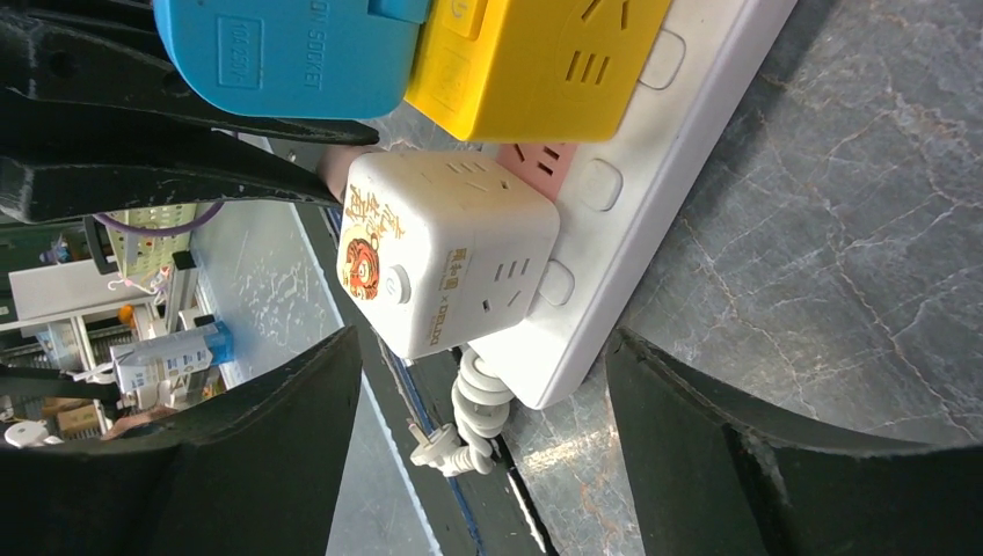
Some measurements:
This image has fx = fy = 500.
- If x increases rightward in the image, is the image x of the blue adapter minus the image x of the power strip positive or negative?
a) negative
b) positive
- a)
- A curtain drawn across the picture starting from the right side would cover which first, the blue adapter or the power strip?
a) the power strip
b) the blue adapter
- a)
